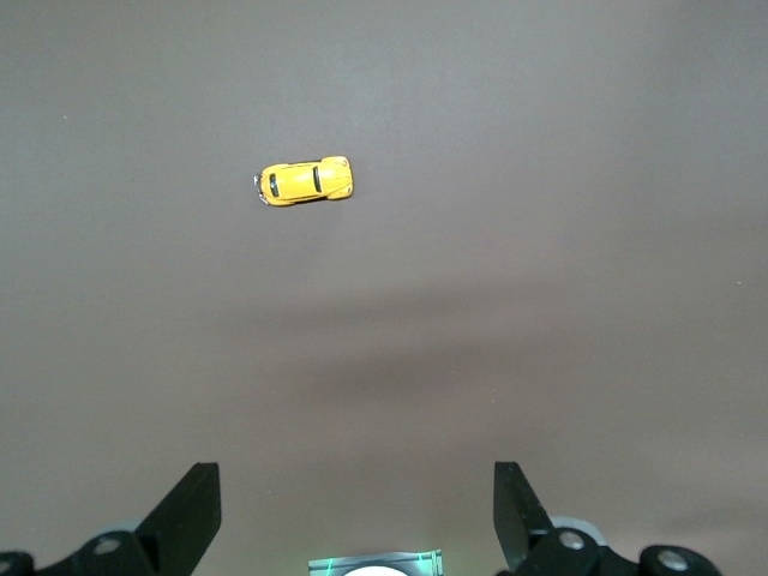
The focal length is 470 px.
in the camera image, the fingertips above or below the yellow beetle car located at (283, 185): below
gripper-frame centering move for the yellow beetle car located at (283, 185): left: 4 inches; up: 6 inches
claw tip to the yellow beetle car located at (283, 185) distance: 16 inches
